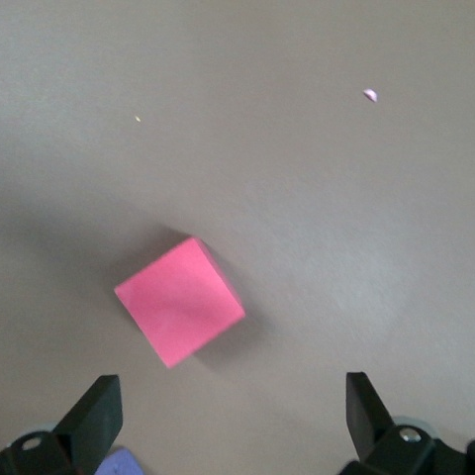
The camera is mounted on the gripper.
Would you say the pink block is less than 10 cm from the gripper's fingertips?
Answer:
Yes.
